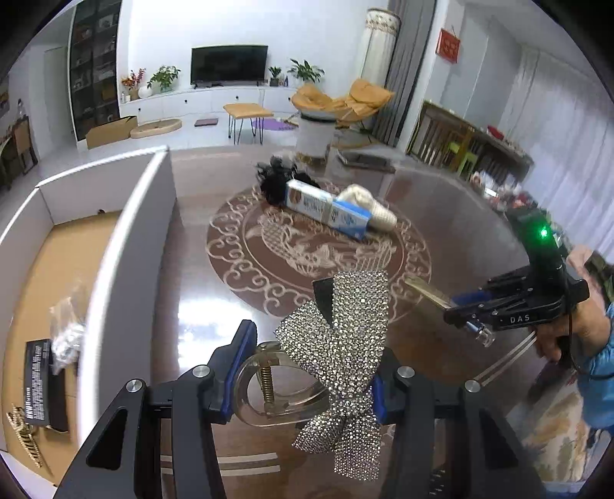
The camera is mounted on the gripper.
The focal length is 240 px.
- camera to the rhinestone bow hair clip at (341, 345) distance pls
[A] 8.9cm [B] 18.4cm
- A
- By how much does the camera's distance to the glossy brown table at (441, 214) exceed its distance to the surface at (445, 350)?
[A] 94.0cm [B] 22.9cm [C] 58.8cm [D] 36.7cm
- B
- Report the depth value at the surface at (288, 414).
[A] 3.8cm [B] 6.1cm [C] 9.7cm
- C
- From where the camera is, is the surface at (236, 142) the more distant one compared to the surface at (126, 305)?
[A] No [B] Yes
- B
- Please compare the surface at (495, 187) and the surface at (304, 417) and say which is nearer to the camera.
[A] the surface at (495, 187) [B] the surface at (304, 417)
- B
